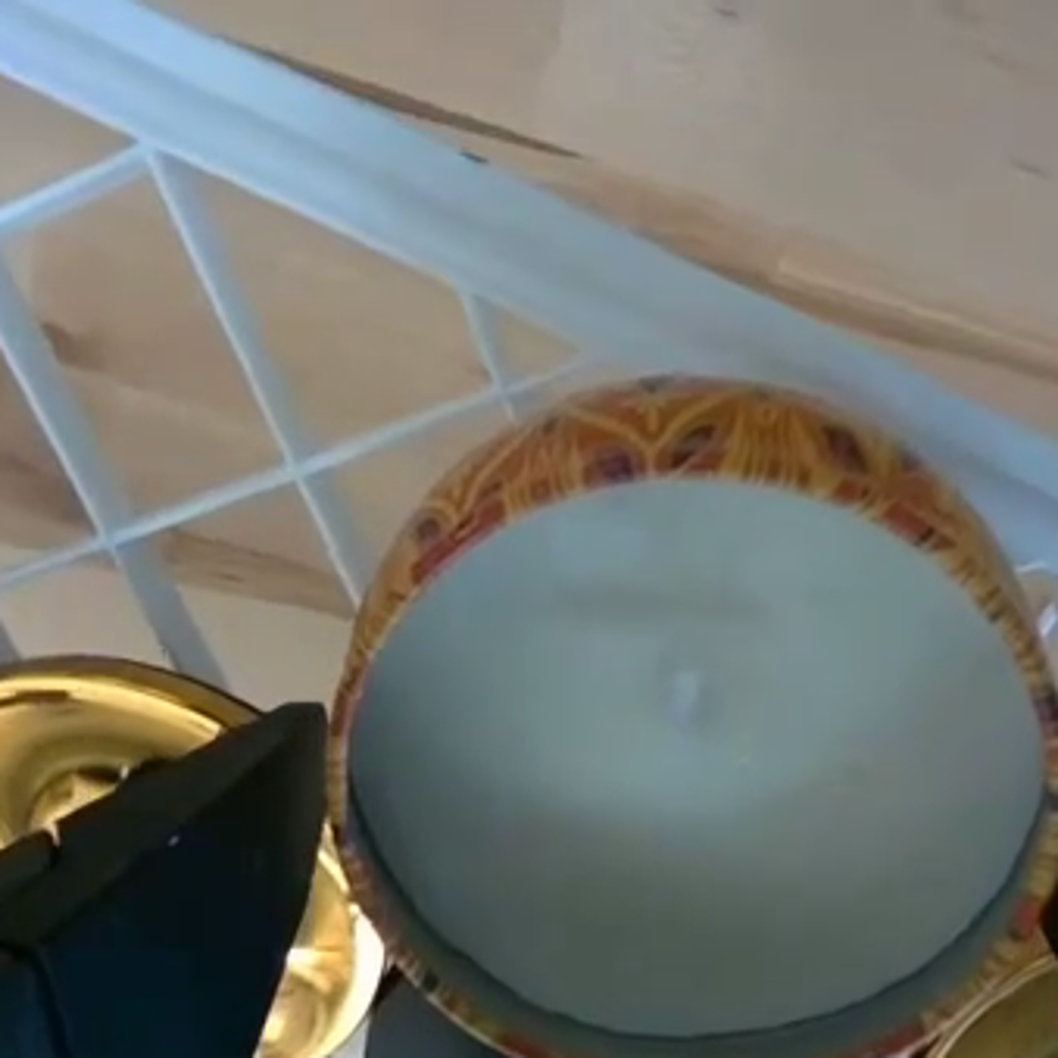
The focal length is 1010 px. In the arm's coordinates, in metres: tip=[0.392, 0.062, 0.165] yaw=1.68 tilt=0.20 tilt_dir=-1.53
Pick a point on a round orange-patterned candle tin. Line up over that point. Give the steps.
Round orange-patterned candle tin: at (700, 747)
Spot straight below the gripper: (667, 748)
Error right in the picture ~ 0.005 m
Error up in the picture ~ 0.010 m
Picture right, in the arm's axes = (cos(yaw), sin(yaw)) = (cos(1.68), sin(1.68)) = (-0.109, 0.994)
Picture up, in the arm's axes = (-sin(yaw), cos(yaw)) = (-0.994, -0.109)
Move = error right * picture right + error up * picture up = 0.005 * (-0.109, 0.994) + 0.010 * (-0.994, -0.109) = (-0.010, 0.004) m
New position = tip + move = (0.392, 0.062) + (-0.010, 0.004) = (0.382, 0.066) m
Distance to move = sqrt((-0.010)**2 + 0.004**2) = 0.011 m
Lined up before the move (within 0.02 m)? 0.011 < 0.02, so yes
